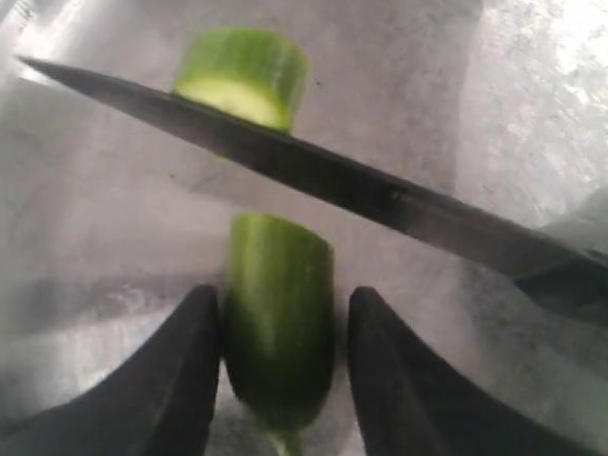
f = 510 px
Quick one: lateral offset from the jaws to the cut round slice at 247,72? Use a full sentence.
The side offset from the fingertips to the cut round slice at 247,72 works out to 8 mm left.
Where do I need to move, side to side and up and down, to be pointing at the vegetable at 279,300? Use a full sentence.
You point straight at the vegetable at 279,300 after moving 1 mm left and 14 mm up.
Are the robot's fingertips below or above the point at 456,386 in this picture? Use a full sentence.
In the picture, the robot's fingertips are above the point at 456,386.
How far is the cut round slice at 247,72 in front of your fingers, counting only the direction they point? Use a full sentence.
The remaining forward travel before the fingers are even with the cut round slice at 247,72 is 17 mm.
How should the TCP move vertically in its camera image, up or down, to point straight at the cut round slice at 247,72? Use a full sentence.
To point straight at the cut round slice at 247,72, the robot's hand shifts in its camera picture up.
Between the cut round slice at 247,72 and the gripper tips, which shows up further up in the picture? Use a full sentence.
The cut round slice at 247,72 is further up in the picture.
